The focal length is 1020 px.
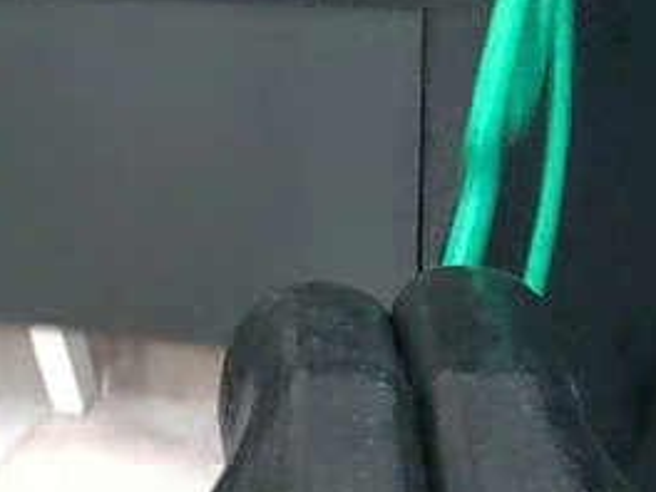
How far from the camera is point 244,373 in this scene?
82 millimetres

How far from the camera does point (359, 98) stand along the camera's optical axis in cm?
64.2

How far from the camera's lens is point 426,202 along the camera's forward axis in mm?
691

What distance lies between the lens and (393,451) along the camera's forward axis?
67mm

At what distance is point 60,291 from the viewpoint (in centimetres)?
84.4

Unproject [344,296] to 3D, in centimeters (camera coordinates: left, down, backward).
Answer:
(-0.1, 0.5, -9.1)

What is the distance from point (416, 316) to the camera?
0.287ft

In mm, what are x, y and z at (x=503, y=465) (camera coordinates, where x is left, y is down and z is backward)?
(-11, 14, -64)

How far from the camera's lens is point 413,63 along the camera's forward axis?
2.023 feet

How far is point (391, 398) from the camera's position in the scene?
0.073 metres

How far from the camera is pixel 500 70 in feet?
0.403
